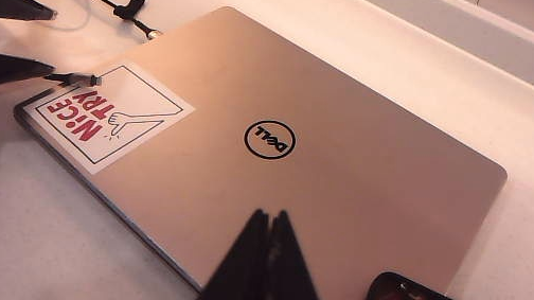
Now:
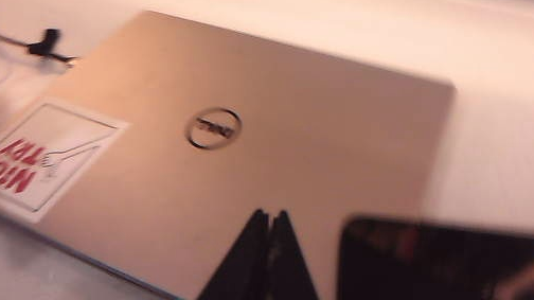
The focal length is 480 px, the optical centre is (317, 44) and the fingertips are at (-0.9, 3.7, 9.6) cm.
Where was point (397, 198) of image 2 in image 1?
[430, 271]
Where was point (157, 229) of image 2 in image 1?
[199, 218]
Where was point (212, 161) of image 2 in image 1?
[261, 170]
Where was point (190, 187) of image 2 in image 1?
[237, 187]
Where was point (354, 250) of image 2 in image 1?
out of view
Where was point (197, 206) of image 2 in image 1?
[240, 208]
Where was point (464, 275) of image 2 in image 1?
out of view
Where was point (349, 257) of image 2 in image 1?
out of view
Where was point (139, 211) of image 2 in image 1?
[187, 195]
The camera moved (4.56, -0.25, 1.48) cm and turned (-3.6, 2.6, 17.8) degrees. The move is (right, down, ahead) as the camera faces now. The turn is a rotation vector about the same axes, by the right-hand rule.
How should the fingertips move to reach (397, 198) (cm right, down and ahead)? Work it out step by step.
Same point in image 1: (430, 271)
Lens distortion: small
Corrected for the turn = (430, 271) rotated by (3.6, -2.6, -17.8) degrees = (462, 193)
Parallax in x = 462 - 397 = 65 px
Pixels from centre = 462 - 317 = 145 px
Depth = (focal length * move right - pixels from centre * move ahead) / parallax = (480 * 4.56 - 145 * 1.48) / 65 = (2188.8 - 214.6) / 65 = 1974.2 / 65 = 30.4 cm
Right of the camera = (x - centre x) * depth / focal length = (397 - 317) * 30.4 / 480 = 5.1 cm
Down from the camera = (y - centre y) * depth / focal length = (198 - 44) * 30.4 / 480 = 9.8 cm
From the fingertips = (right, down, depth) - fingertips = (5.1, 9.8, 30.4) - (-0.9, 3.7, 9.6) = (6.0, 6.1, 20.8) cm
Would closing now pinch that exact spot? no
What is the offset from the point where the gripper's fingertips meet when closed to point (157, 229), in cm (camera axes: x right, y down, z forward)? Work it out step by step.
Same point in image 1: (199, 218)
Lens distortion: small
Corrected for the turn = (199, 218) rotated by (3.6, -2.6, -17.8) degrees = (233, 217)
Parallax in x = 233 - 157 = 76 px
Pixels from centre = 233 - 317 = -84 px
Depth = (focal length * move right - pixels from centre * move ahead) / parallax = (480 * 4.56 - (-84) * 1.48) / 76 = (2188.8 - (-124.32)) / 76 = 2313.12 / 76 = 30.4 cm
Right of the camera = (x - centre x) * depth / focal length = (157 - 317) * 30.4 / 480 = -10.1 cm
Down from the camera = (y - centre y) * depth / focal length = (229 - 44) * 30.4 / 480 = 11.7 cm
From the fingertips = (right, down, depth) - fingertips = (-10.1, 11.7, 30.4) - (-0.9, 3.7, 9.6) = (-9.2, 8.0, 20.8) cm
Would closing now pinch that exact spot? no
